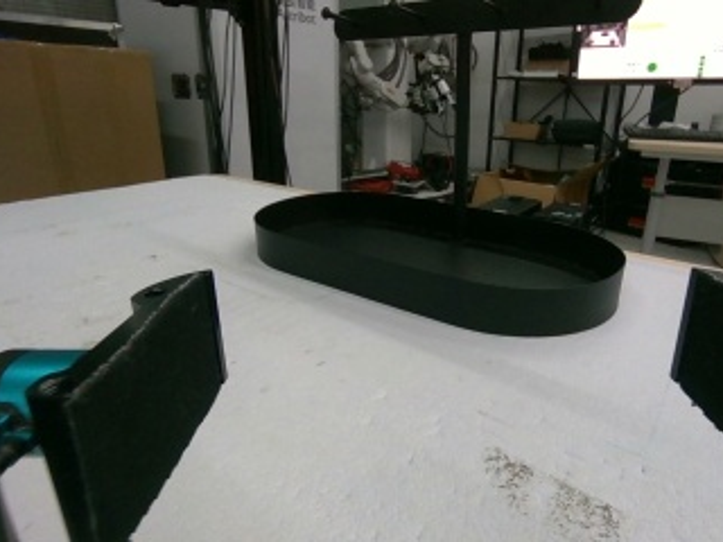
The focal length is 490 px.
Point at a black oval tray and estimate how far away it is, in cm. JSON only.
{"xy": [495, 294], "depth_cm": 27.5}
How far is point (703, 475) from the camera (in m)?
0.181
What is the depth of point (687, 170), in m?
2.200
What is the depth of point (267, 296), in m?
0.328
